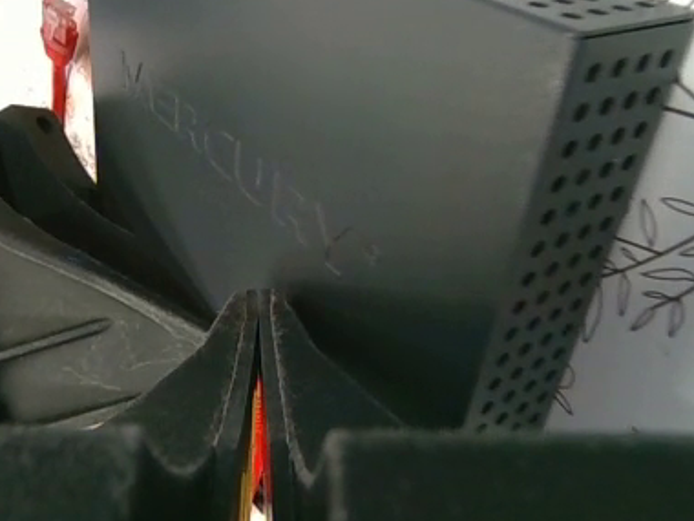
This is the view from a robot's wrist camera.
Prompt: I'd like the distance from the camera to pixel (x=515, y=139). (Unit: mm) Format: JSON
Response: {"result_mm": 91}

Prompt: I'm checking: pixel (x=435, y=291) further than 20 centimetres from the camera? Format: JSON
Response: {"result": false}

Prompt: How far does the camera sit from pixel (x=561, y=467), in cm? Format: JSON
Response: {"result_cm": 3.5}

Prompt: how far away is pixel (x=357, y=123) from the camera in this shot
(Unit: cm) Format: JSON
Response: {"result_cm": 11.5}

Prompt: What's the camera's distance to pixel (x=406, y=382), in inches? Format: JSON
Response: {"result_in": 4.8}

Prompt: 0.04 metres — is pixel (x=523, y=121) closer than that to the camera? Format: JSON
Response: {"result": false}

